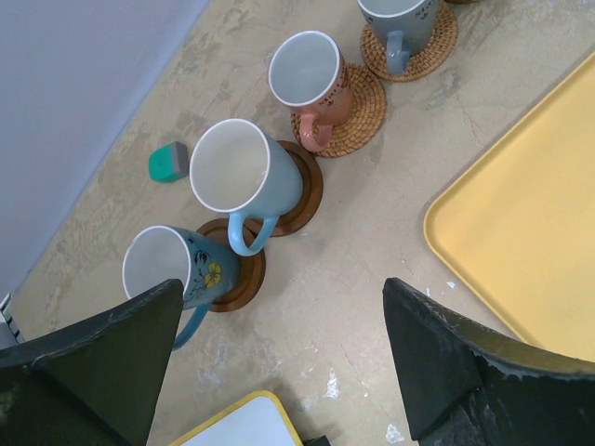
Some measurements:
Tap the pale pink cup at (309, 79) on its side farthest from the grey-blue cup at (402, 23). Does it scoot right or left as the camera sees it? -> right
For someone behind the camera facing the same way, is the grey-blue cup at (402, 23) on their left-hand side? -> no
